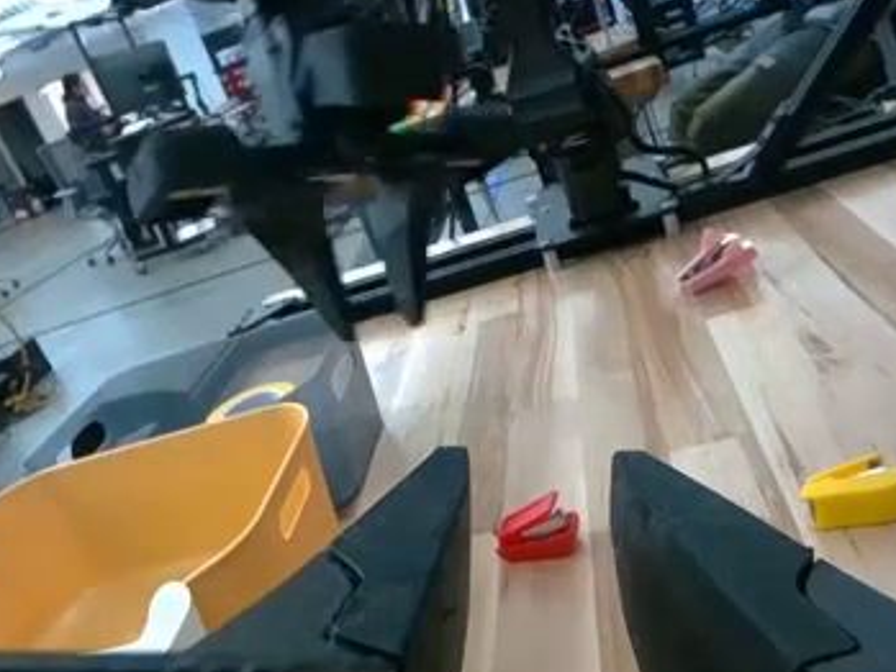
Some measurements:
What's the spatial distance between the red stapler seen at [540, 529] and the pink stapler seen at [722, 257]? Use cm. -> approx. 29.7 centimetres
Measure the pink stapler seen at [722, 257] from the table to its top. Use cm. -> approx. 2.0 centimetres
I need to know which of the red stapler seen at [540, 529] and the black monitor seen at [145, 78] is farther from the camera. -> the black monitor
